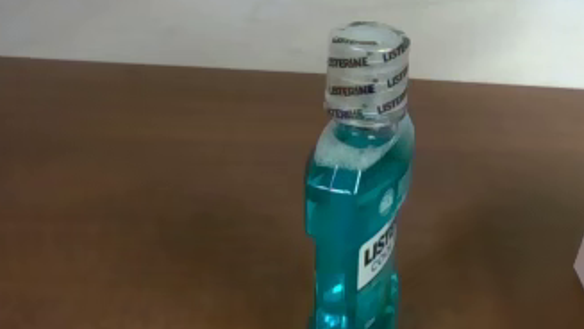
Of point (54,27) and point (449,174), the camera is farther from point (54,27).
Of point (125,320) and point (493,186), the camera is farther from point (493,186).
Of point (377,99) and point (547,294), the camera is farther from point (547,294).
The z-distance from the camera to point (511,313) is 0.325 meters.
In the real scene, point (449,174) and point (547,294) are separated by 0.141 meters, point to point.
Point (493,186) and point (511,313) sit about 0.138 meters from each other.
